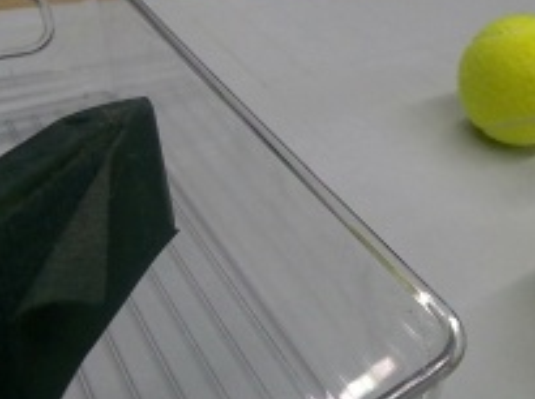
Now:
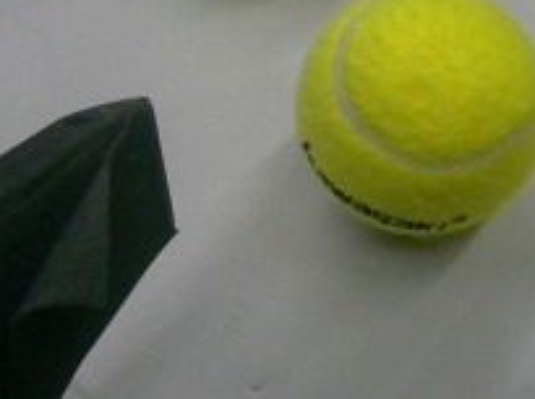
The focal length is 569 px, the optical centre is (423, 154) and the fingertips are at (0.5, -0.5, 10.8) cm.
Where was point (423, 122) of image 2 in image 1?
out of view
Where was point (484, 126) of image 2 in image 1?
out of view
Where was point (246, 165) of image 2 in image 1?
[490, 288]
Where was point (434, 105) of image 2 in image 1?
out of view
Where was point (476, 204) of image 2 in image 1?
out of view
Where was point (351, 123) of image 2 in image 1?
out of view
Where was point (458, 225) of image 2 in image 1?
out of view
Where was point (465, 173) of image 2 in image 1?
out of view
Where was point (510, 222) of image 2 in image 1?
out of view
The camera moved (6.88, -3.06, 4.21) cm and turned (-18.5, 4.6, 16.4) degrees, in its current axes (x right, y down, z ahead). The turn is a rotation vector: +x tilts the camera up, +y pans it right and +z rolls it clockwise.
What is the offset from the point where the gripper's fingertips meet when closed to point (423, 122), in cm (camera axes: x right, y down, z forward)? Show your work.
In image 1: out of view, so can't triangulate
Estimated depth ~ 12.1 cm
Right of the camera = (x - centre x) * depth / focal length = (423 - 423) * 12.1 / 569 = 0.0 cm
Down from the camera = (y - centre y) * depth / focal length = (122 - 154) * 12.1 / 569 = -0.7 cm
Offset = (right, down, depth) - fingertips = (0.0, -0.7, 12.1) - (0.5, -0.5, 10.8) = (-0.5, -0.2, 1.3) cm
Would the fingertips close on that exact spot? maybe
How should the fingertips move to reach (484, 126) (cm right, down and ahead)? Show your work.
In image 1: out of view, so can't triangulate
Estimated depth ~ 12.4 cm
Right of the camera = (x - centre x) * depth / focal length = (484 - 423) * 12.4 / 569 = 1.3 cm
Down from the camera = (y - centre y) * depth / focal length = (126 - 154) * 12.4 / 569 = -0.6 cm
Offset = (right, down, depth) - fingertips = (1.3, -0.6, 12.4) - (0.5, -0.5, 10.8) = (0.8, -0.1, 1.6) cm
Would the fingertips close on that exact spot? no
